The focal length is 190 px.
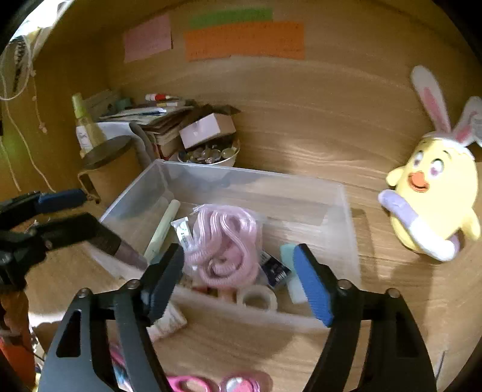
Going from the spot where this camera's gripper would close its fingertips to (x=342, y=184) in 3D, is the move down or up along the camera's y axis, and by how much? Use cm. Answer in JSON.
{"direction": "up", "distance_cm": 5.4}

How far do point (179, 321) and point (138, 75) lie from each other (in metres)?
0.460

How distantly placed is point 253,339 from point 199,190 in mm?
207

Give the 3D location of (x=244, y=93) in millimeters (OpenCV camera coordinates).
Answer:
(12, -181, 281)

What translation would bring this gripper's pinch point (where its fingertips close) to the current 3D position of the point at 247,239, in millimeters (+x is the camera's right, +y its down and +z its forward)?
(9, 4, 64)

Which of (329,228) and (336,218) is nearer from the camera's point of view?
(336,218)

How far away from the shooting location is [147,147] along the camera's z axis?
0.893 feet

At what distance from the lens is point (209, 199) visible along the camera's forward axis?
27.2 centimetres

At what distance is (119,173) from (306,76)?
1.030ft

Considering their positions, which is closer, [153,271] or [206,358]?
[153,271]

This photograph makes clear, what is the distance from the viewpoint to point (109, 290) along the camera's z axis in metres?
0.178

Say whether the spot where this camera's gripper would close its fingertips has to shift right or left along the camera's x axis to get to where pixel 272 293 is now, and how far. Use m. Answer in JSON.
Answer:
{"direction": "right", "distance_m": 0.032}

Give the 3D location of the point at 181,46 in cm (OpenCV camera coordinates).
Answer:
(-10.5, -28.6, 24.4)

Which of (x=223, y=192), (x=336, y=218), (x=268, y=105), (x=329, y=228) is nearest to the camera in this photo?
(x=336, y=218)

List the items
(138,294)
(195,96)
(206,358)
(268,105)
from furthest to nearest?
1. (195,96)
2. (268,105)
3. (206,358)
4. (138,294)

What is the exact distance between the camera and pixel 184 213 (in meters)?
0.275

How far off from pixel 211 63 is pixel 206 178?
20.9 centimetres

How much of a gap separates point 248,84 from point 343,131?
0.178m

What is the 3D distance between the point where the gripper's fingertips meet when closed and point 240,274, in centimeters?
4.1

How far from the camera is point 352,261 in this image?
12.8 centimetres

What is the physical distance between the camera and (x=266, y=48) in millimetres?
215

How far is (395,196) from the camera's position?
0.603ft

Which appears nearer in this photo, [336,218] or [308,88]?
[336,218]

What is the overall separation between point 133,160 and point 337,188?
0.284m

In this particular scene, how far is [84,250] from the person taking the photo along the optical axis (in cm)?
22.1

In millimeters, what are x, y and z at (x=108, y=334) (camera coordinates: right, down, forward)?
(-151, 157, 134)

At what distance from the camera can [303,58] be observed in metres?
0.207
